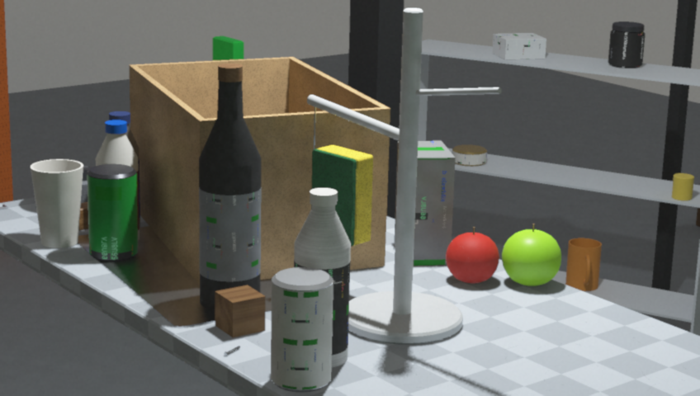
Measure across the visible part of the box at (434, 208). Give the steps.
Physical size ≈ 17.2 cm
Edges: (432, 265), (437, 141)
Apparent size = √((437 − 432)² + (265 − 141)²) = 124 px
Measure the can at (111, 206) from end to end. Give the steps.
Physical size ≈ 13.1 cm
Edges: (111, 164), (113, 260)
Apparent size = √((113 − 111)² + (260 − 164)²) = 96 px
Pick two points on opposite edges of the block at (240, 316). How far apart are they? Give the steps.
Physical size ≈ 6.1 cm
Edges: (240, 286), (240, 335)
Apparent size = 335 − 286 = 49 px
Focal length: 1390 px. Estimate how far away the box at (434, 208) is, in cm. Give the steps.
Distance from the camera = focal length × physical size / apparent size = 1390 × 17.2 / 124 = 192.8 cm
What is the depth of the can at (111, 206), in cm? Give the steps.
Distance from the camera = focal length × physical size / apparent size = 1390 × 13.1 / 96 = 189.7 cm
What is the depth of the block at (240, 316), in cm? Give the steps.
Distance from the camera = focal length × physical size / apparent size = 1390 × 6.1 / 49 = 173.0 cm
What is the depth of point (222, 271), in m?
1.694
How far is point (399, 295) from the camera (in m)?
1.674
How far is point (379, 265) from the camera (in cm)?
188.7
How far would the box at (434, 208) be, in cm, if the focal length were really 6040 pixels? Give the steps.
Distance from the camera = focal length × physical size / apparent size = 6040 × 17.2 / 124 = 837.8 cm
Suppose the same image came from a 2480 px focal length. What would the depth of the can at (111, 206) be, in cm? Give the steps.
Distance from the camera = focal length × physical size / apparent size = 2480 × 13.1 / 96 = 338.4 cm
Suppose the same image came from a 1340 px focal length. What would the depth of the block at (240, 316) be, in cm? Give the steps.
Distance from the camera = focal length × physical size / apparent size = 1340 × 6.1 / 49 = 166.8 cm
